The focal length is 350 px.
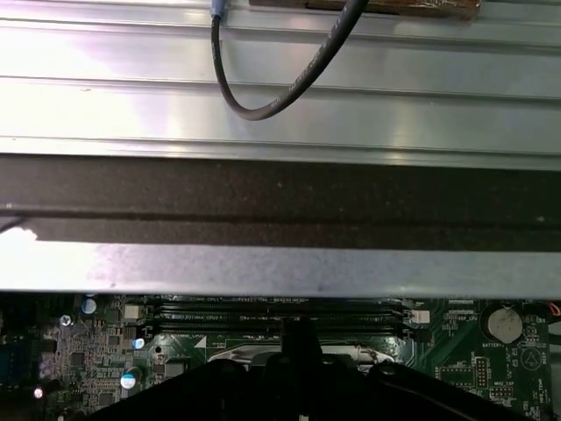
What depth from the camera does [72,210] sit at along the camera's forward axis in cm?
4.6

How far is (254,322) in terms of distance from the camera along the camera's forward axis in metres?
0.194

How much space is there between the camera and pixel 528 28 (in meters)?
0.249

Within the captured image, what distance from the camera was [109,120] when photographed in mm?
230

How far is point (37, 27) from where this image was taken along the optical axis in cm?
23.1

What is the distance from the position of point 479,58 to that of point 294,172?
0.877ft

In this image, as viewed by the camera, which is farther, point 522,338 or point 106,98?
point 106,98

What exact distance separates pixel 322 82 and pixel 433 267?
0.216 meters

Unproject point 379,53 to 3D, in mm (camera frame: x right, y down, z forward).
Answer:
(72, -116, 245)

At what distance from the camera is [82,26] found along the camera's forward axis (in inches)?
9.15

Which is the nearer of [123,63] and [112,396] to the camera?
[112,396]

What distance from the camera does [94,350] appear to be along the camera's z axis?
7.48 inches

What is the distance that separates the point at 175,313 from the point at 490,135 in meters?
0.242

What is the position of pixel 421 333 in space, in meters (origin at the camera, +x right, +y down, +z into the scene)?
(0.077, 0.063, 0.186)

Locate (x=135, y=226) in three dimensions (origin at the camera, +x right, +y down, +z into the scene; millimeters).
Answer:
(-20, 1, 47)

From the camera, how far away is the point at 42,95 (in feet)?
0.749

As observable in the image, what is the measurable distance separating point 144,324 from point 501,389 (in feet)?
0.672

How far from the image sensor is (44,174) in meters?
0.047

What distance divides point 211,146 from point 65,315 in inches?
5.26

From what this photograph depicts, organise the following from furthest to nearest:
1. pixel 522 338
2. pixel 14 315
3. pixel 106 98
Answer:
pixel 106 98
pixel 522 338
pixel 14 315

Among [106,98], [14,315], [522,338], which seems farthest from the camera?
[106,98]

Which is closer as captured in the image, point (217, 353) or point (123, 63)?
point (217, 353)

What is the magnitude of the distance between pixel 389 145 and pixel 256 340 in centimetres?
15.7
